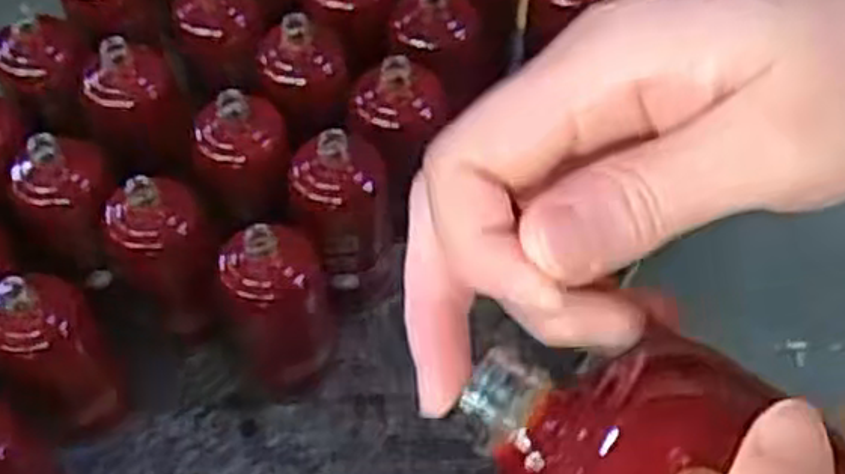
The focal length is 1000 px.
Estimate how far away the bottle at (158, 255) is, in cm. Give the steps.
Edges: (175, 179), (175, 334)
True span ≈ 13.3 cm
Span in pixels = 334 - 179 = 155 px
Distance = focal length × true span / span in pixels = 1000 × 13.3 / 155 = 85.8 cm
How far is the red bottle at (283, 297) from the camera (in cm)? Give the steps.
Edges: (251, 225), (306, 388)
True span ≈ 14.3 cm
Span in pixels = √((306 - 251)² + (388 - 225)²) = 172 px
Distance = focal length × true span / span in pixels = 1000 × 14.3 / 172 = 83.1 cm
